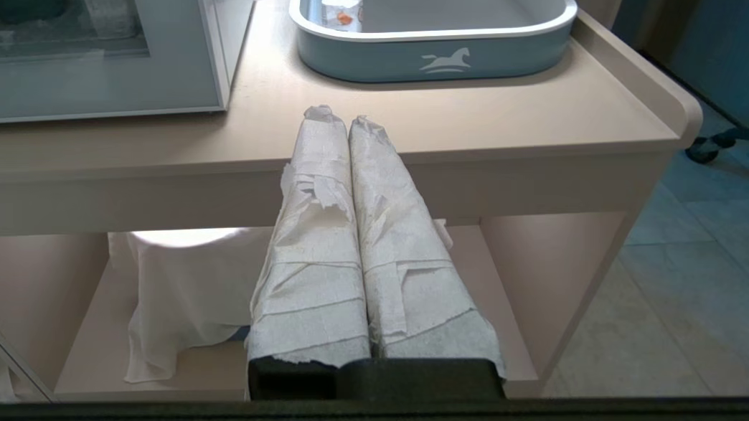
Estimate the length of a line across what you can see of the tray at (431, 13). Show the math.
Physical size ≈ 32.9 cm
Edge pixels: (293, 20), (577, 7)
Apparent size = √((577 − 293)² + (20 − 7)²) = 284 px
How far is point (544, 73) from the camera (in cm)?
54.2
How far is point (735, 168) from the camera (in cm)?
160.3
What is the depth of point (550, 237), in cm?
70.3
